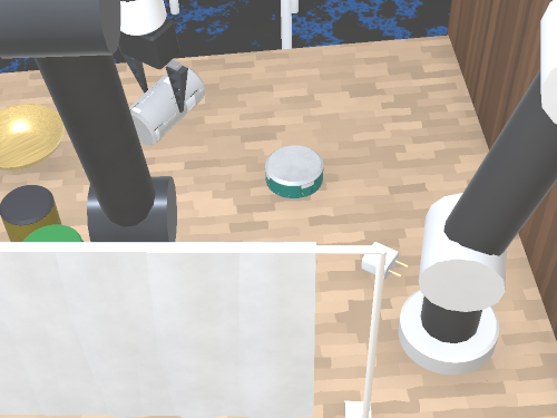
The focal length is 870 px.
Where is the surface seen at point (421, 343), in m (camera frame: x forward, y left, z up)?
(1.059, -0.171, -0.162)

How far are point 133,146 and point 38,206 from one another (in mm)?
298

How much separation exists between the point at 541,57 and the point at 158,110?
24.95 inches

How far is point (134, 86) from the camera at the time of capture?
1470 millimetres

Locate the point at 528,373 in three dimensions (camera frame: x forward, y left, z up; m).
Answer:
(1.069, -0.299, -0.198)

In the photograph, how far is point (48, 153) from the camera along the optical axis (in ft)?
4.276

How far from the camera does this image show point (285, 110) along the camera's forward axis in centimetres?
141.3

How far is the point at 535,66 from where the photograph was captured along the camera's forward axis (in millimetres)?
1111

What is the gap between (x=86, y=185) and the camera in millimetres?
1308

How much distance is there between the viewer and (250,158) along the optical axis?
1339mm

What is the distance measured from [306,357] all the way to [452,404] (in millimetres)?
303

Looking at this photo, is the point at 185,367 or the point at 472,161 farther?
the point at 472,161

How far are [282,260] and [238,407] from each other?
0.776ft

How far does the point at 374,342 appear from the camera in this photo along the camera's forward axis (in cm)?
80.1

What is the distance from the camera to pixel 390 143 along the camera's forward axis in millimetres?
1354
